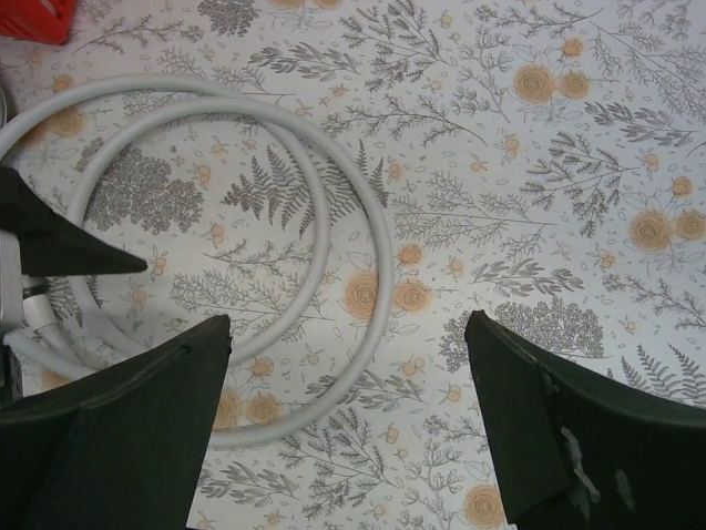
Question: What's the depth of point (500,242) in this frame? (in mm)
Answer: 413

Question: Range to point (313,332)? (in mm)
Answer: 403

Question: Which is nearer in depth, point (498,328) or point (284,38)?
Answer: point (498,328)

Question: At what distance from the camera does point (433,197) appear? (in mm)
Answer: 416

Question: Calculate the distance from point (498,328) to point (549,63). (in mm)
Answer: 403

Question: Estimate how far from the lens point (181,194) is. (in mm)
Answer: 413

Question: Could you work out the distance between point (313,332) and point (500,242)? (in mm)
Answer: 196

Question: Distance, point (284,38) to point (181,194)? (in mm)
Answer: 184

